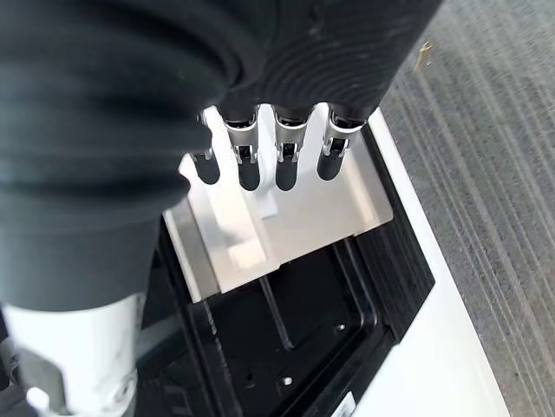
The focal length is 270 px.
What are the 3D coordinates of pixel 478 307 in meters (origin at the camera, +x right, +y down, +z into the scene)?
(0.442, 0.174, 0.567)

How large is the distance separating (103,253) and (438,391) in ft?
1.55

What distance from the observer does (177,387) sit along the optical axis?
0.16 meters

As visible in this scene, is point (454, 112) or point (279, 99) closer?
point (279, 99)

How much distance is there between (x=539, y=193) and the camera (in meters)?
0.48

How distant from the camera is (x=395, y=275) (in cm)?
39.5

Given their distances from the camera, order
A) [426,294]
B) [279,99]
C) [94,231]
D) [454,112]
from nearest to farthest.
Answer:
[94,231], [279,99], [426,294], [454,112]

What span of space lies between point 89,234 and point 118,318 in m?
0.03

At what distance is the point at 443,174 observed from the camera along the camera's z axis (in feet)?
1.87

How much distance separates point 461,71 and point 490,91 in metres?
0.07

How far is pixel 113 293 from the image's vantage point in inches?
2.42

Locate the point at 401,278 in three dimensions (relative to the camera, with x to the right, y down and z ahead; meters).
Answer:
(0.202, 0.081, 0.405)

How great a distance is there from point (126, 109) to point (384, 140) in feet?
2.08

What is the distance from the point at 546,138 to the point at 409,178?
0.22 m

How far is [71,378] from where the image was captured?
78 millimetres

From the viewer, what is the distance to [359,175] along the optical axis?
39.9 centimetres

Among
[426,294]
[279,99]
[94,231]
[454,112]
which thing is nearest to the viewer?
[94,231]

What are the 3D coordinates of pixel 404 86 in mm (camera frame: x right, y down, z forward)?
(303, -297, 592)

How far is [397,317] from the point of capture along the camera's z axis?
359 millimetres

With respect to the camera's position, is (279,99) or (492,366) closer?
(279,99)

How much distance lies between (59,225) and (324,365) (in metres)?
0.26

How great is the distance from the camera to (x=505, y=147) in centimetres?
50.1

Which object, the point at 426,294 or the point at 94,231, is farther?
the point at 426,294
